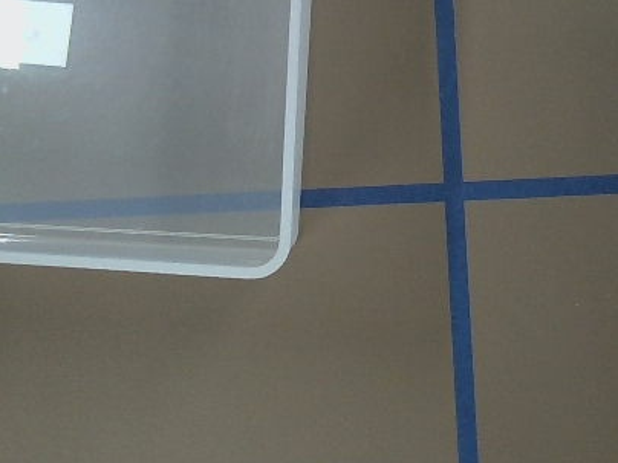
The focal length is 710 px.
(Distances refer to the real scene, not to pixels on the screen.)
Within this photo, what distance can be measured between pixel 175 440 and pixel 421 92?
223 millimetres

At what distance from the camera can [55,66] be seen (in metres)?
0.388

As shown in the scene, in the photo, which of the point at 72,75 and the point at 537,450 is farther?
the point at 72,75

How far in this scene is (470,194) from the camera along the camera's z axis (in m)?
0.367

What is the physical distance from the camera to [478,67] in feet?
1.207

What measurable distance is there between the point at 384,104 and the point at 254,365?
0.501 ft

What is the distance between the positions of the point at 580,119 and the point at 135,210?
0.783 feet

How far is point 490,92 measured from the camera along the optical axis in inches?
14.45

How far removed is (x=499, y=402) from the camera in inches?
14.24

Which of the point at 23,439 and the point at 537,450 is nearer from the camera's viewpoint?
the point at 537,450

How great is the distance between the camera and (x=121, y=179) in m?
0.384

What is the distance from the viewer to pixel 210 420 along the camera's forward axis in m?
0.375

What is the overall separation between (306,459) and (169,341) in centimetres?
9.4

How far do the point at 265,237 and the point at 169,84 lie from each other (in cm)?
9.7

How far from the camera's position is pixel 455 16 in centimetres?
37.0

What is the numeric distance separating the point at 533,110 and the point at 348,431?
19.2 centimetres

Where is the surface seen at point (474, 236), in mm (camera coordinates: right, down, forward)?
(86, 2, 365)

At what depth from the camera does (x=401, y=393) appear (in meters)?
0.366

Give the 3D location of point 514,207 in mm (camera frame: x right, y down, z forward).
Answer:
(107, -13, 364)

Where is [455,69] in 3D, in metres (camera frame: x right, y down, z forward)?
(0.077, -0.085, 0.369)
